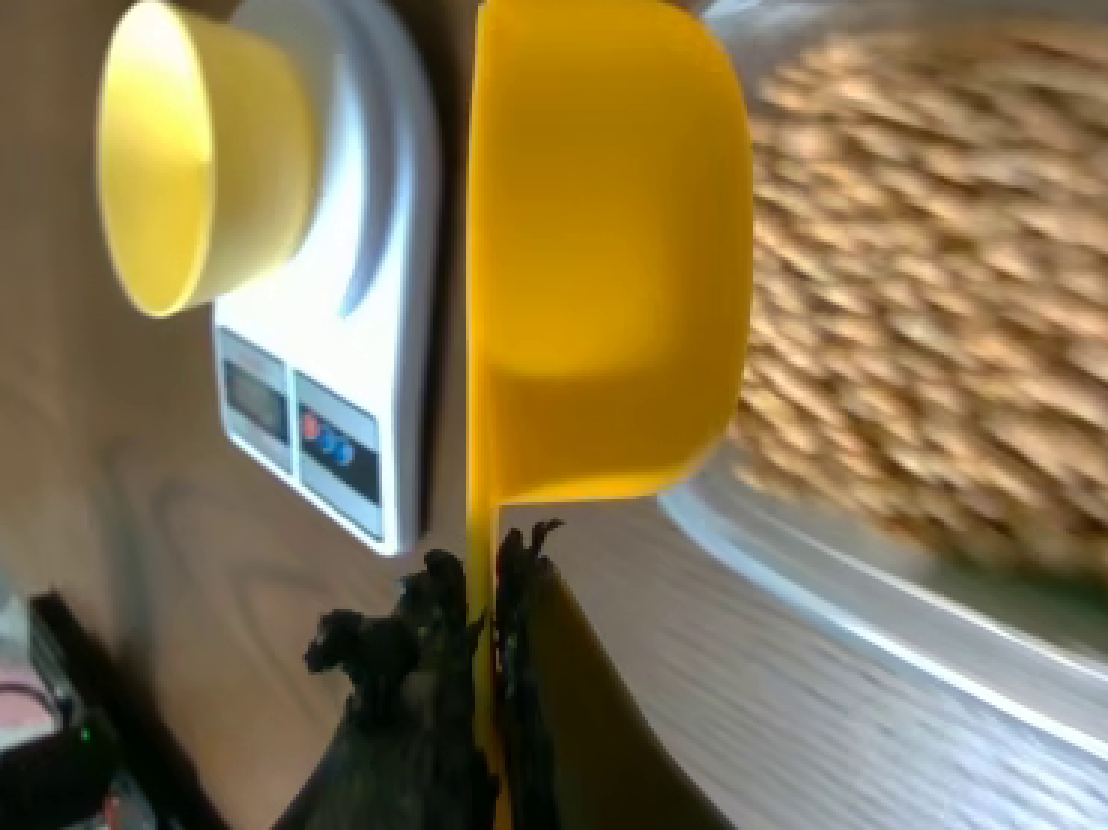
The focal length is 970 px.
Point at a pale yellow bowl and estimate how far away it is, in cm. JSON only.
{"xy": [210, 129], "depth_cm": 31.9}
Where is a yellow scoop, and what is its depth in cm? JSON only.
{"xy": [607, 165], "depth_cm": 10.1}
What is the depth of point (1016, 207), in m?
0.16
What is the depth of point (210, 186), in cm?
32.2
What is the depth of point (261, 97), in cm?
34.0
